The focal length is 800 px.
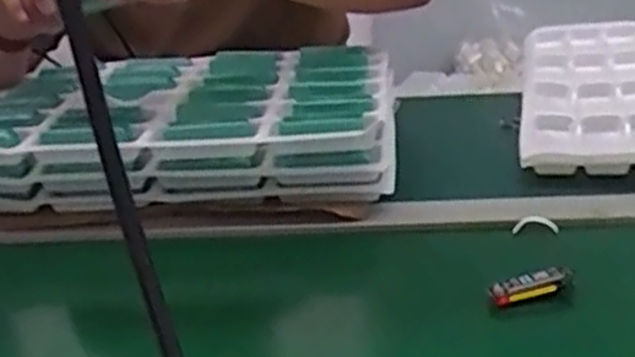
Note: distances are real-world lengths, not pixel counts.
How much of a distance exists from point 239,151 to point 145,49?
36.2 cm

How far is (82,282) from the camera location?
0.76 meters

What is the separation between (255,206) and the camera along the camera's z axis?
30.30 inches

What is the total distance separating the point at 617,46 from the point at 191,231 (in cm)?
64.5

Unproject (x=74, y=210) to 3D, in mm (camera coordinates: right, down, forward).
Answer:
(-229, 30, 779)

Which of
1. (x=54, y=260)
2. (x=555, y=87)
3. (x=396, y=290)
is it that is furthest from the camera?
(x=555, y=87)

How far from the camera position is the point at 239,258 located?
77.6 centimetres

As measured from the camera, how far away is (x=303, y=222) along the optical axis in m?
0.76

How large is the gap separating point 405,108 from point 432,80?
113.8 centimetres

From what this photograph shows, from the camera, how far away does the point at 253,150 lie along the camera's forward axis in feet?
2.51

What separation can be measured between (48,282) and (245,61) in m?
0.34

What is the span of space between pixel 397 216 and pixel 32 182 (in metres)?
0.34

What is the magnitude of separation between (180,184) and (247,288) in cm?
13.0

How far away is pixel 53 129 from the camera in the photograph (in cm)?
76.9

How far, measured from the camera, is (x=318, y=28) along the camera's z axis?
1.13 metres

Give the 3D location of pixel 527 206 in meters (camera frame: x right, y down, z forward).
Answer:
(0.194, 0.026, 0.733)

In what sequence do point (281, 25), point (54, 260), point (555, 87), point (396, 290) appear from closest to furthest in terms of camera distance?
point (54, 260) → point (396, 290) → point (555, 87) → point (281, 25)

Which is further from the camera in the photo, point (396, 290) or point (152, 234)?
point (396, 290)

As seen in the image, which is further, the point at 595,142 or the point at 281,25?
the point at 281,25

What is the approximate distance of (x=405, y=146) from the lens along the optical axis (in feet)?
3.57

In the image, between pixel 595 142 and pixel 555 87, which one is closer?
pixel 595 142

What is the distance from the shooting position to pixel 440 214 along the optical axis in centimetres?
73.7

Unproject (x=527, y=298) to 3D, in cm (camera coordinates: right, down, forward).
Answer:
(16.2, 9.3, 61.1)
